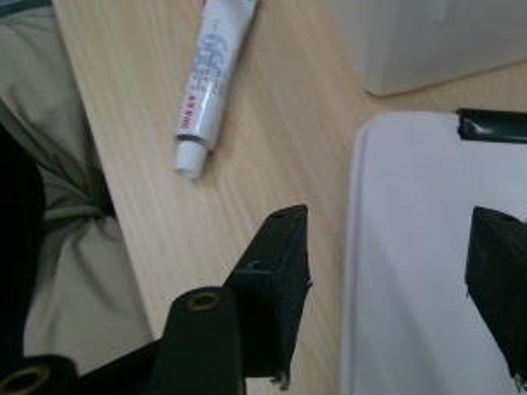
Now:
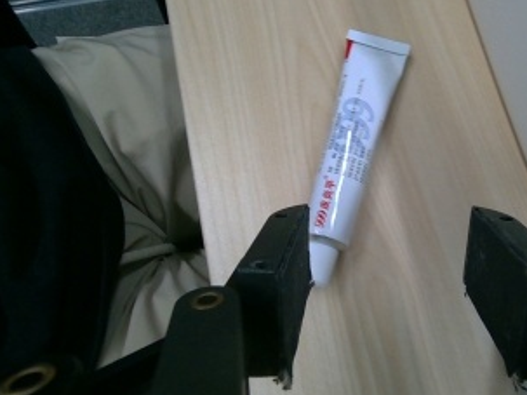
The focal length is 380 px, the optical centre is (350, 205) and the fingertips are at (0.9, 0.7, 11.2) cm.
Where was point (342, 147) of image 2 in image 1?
[201, 71]
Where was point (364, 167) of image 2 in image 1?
[221, 85]
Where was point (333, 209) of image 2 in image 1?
[197, 116]
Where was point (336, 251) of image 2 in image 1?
[205, 149]
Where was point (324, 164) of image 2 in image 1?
[188, 84]
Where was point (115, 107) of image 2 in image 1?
[16, 79]
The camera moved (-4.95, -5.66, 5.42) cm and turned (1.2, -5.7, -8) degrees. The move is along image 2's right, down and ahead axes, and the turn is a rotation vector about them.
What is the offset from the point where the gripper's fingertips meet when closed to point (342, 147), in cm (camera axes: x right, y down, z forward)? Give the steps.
Same point in image 1: (201, 71)
Lens distortion: small
Without the rotation = (201, 71) rotated by (-1.2, 5.7, 8) degrees = (262, 68)
Shift in x = 262 - 342 = -80 px
Pixels from centre = 262 - 350 = -88 px
Depth = (focal length * move right - pixels from centre * move ahead) / shift = (380 * (-4.95) - (-88) * 5.42) / (-80) = (-1881 - (-476.96)) / (-80) = -1404.04 / (-80) = 17.6 cm
Right of the camera = (x - centre x) * depth / focal length = (342 - 350) * 17.6 / 380 = -0.4 cm
Down from the camera = (y - centre y) * depth / focal length = (147 - 205) * 17.6 / 380 = -2.7 cm
From the fingertips = (right, down, depth) - fingertips = (-0.4, -2.7, 17.6) - (0.9, 0.7, 11.2) = (-1.3, -3.4, 6.4) cm
Would the fingertips close on that exact spot? no
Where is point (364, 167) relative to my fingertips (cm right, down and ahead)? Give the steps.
Same point in image 1: (221, 85)
Lens distortion: small
Without the rotation = (221, 85) rotated by (-1.2, 5.7, 8) degrees = (279, 83)
Shift in x = 279 - 364 = -85 px
Pixels from centre = 279 - 350 = -71 px
Depth = (focal length * move right - pixels from centre * move ahead) / shift = (380 * (-4.95) - (-71) * 5.42) / (-85) = (-1881 - (-384.82)) / (-85) = -1496.18 / (-85) = 17.6 cm
Right of the camera = (x - centre x) * depth / focal length = (364 - 350) * 17.6 / 380 = 0.6 cm
Down from the camera = (y - centre y) * depth / focal length = (167 - 205) * 17.6 / 380 = -1.8 cm
From the fingertips = (right, down, depth) - fingertips = (0.6, -1.8, 17.6) - (0.9, 0.7, 11.2) = (-0.3, -2.5, 6.4) cm
Would the fingertips close on that exact spot? no
